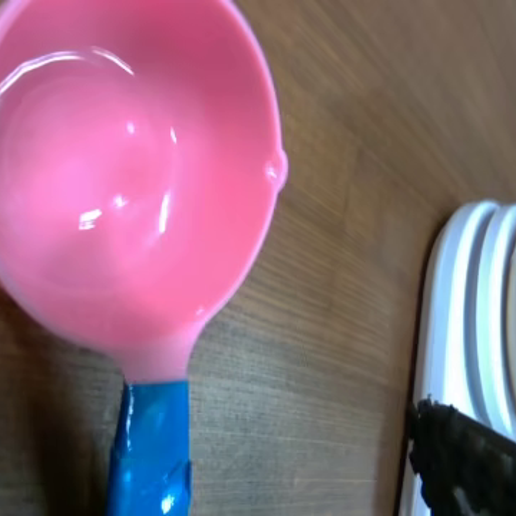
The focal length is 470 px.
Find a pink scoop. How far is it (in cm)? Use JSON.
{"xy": [111, 159], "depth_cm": 11.6}
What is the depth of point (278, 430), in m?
0.17
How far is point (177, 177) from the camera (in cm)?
12.5
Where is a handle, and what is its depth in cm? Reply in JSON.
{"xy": [149, 457], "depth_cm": 9.4}
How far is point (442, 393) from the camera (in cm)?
22.9
